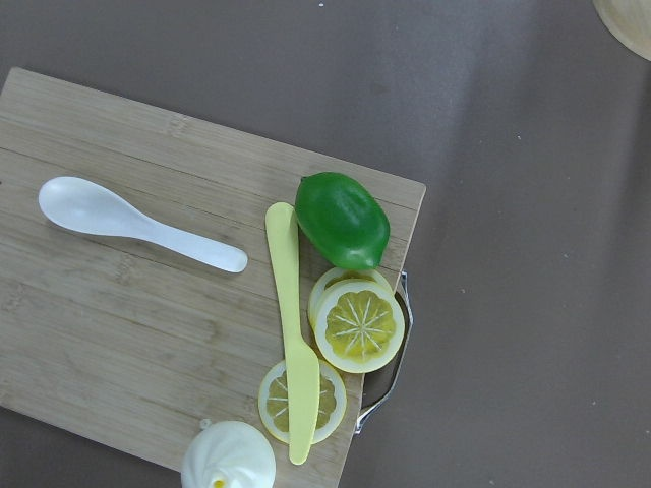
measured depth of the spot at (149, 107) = 35.3 centimeters.
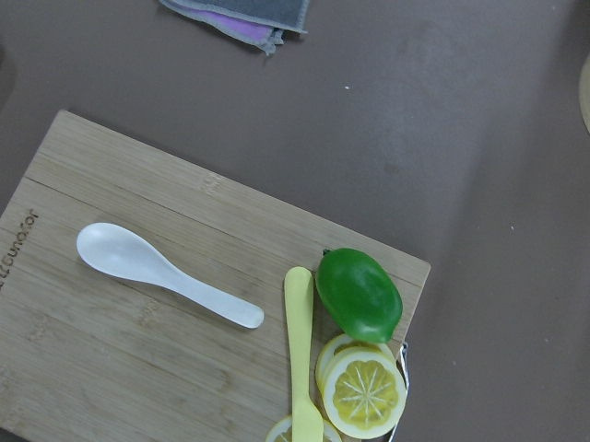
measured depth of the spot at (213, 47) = 38.2 centimeters.
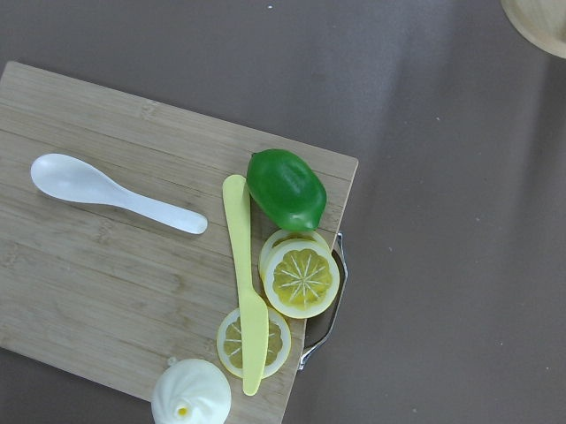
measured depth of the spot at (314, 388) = 33.6 centimeters.
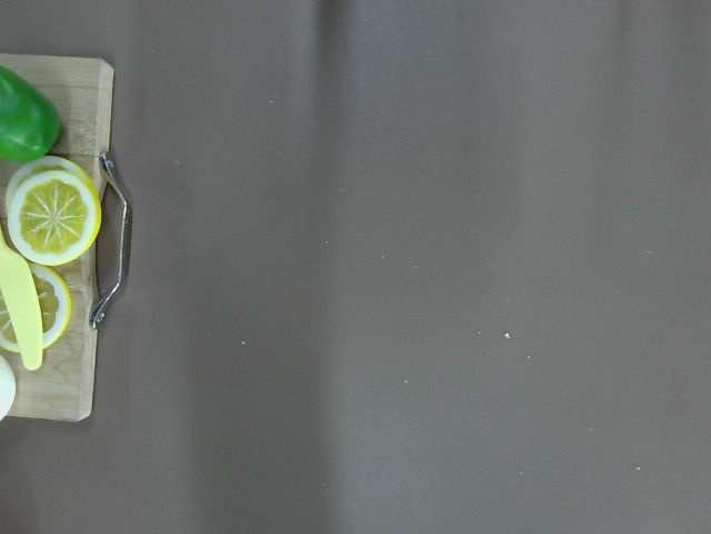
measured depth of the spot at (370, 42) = 34.9 centimeters.
